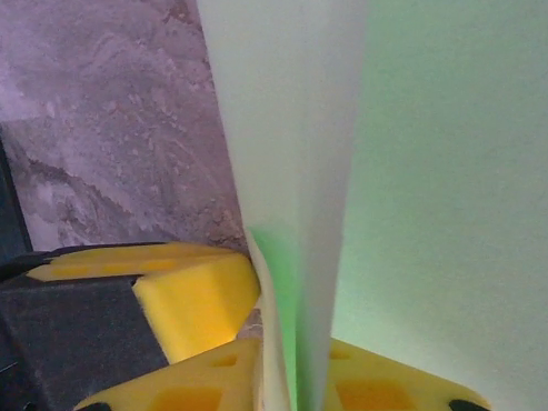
Is the gap between the camera and pixel (319,150) smaller than 14 centimetres? (Y/N)
=> Y
please estimate depth for pixel (222,29)
=> around 11.6 centimetres
Check which of pixel (127,3) and pixel (2,51) is farther from the camera.
=> pixel (2,51)
Does pixel (316,251) fall at a range of less than 6.9 centimetres from the camera? (Y/N)
=> N
Give the depth of pixel (427,259) relative to the camera.
=> around 9.1 centimetres
the depth at pixel (189,346)?
=> around 11.1 centimetres
Estimate how far pixel (319,150) lies from pixel (316,251) in the physical scene.
=> around 2.8 centimetres
